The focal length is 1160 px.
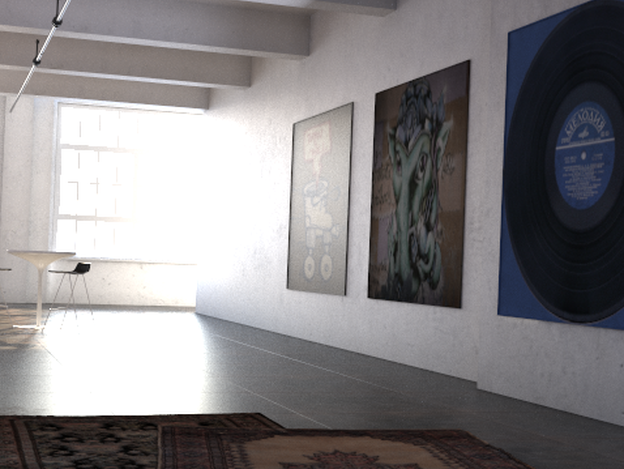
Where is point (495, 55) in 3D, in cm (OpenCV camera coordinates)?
(141, -137, 884)

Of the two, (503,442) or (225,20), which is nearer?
(503,442)

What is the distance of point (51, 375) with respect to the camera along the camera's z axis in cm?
875

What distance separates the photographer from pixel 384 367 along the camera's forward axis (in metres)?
10.4

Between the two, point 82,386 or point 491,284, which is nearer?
point 82,386

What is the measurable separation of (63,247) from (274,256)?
7.84m

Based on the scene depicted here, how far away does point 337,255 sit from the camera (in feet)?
42.3

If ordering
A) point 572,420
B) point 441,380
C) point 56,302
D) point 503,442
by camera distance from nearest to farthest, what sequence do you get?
point 503,442, point 572,420, point 441,380, point 56,302

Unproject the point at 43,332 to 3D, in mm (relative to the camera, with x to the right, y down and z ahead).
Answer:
(-3108, 1139, 13555)

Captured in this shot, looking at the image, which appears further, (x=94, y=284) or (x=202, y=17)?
(x=94, y=284)

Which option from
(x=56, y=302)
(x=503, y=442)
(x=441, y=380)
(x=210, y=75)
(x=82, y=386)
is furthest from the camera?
(x=56, y=302)

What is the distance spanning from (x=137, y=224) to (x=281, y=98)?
7.76 meters

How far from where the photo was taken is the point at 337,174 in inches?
513

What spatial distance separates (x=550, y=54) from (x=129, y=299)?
15.4 m

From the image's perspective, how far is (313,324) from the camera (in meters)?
13.6

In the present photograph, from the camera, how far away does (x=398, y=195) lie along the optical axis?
11.2 meters

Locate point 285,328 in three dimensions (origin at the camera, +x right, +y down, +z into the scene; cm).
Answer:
(-34, 120, 1475)

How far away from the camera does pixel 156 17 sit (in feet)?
45.1

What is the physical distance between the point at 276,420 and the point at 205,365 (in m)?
3.44

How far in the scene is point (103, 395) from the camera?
25.0 ft

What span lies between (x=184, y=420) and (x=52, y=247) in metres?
16.0

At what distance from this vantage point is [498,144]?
8.72 metres

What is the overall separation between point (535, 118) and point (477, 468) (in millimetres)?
3649
